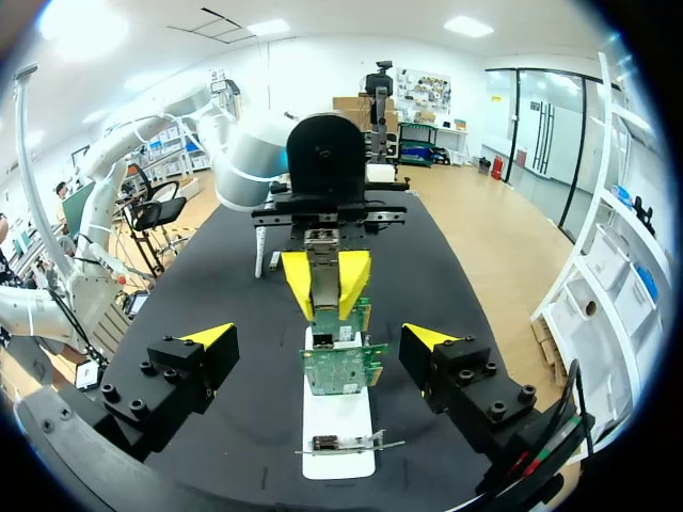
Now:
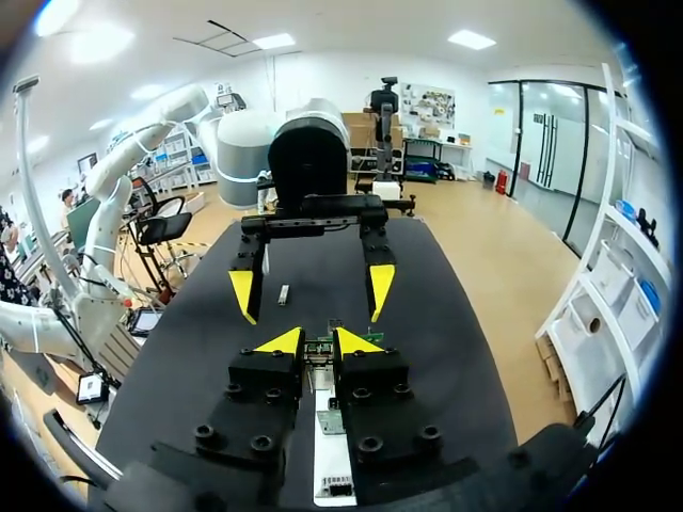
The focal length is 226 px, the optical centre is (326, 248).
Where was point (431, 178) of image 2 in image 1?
[426, 162]
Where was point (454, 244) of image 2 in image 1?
[449, 226]
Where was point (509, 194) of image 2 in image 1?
[505, 180]
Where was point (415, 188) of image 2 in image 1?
[410, 171]
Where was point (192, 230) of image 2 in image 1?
[186, 215]
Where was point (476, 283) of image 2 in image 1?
[471, 264]
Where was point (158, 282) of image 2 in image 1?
[153, 267]
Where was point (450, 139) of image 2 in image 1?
[446, 124]
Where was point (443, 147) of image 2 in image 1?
[439, 132]
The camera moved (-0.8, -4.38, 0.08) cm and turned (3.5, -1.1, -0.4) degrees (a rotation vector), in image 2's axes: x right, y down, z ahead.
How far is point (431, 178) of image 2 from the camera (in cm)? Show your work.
Match in image 1: (426, 162)
Lens distortion: too large to triangulate
Depth ≈ 333.0 cm
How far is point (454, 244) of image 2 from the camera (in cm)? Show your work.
Match in image 1: (449, 226)
Lens distortion: too large to triangulate
Depth ≈ 187.1 cm
